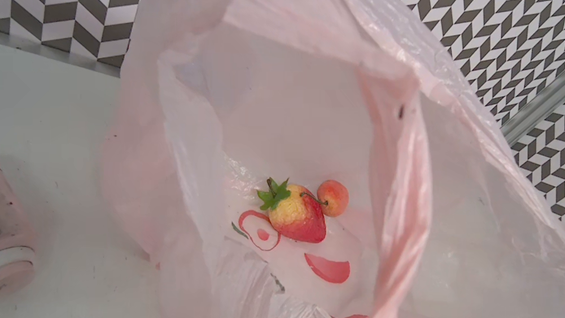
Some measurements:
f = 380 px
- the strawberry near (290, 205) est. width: 6 centimetres.
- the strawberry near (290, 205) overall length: 8 centimetres.
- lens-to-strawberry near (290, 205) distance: 41 centimetres.
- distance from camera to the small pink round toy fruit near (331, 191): 45 centimetres.
